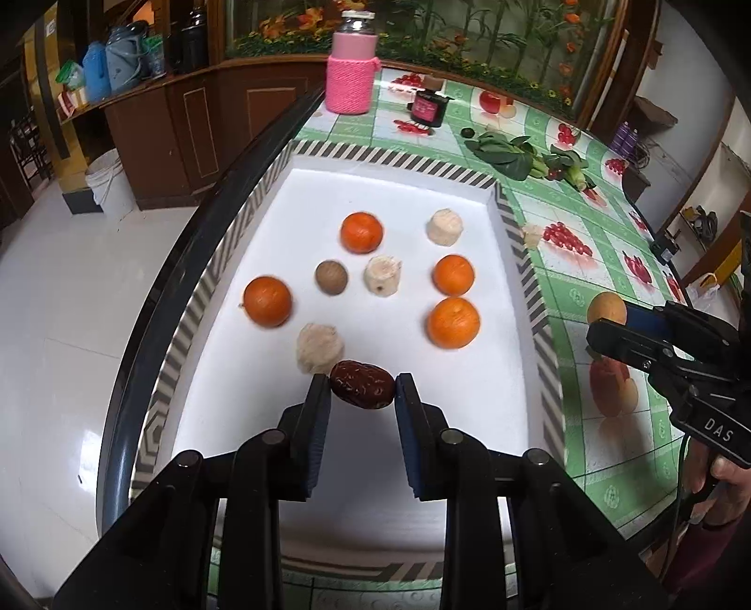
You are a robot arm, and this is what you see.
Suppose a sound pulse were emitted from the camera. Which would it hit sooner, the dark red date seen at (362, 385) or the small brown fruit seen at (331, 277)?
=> The dark red date.
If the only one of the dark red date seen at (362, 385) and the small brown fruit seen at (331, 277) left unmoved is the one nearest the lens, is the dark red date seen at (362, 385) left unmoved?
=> Yes.
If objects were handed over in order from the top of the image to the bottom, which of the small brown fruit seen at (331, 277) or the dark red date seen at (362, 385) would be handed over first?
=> The small brown fruit.
